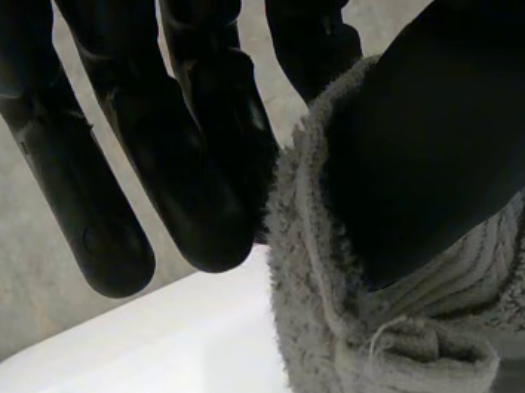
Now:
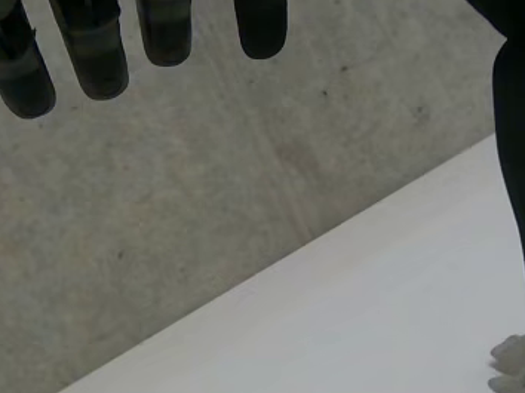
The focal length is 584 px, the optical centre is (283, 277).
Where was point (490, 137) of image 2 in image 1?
out of view
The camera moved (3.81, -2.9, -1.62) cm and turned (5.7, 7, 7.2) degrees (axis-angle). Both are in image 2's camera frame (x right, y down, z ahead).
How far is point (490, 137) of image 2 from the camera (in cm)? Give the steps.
Same point in image 1: out of view, so can't triangulate
Depth ≈ 78.7 cm
